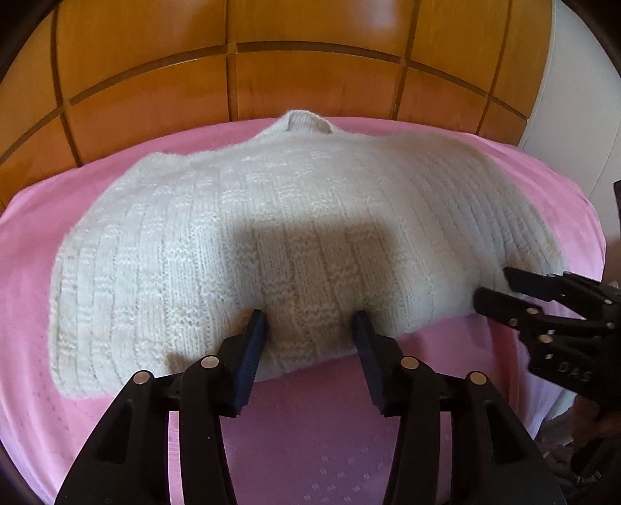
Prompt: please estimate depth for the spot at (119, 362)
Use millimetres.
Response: 91 mm.

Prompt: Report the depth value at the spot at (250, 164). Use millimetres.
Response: 164 mm.

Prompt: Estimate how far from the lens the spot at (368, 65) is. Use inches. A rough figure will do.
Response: 15 in.

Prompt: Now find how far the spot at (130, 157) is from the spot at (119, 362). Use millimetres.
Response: 362 mm.

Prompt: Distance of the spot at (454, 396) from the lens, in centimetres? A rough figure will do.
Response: 6 cm.

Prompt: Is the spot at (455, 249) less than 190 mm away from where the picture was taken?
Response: Yes.

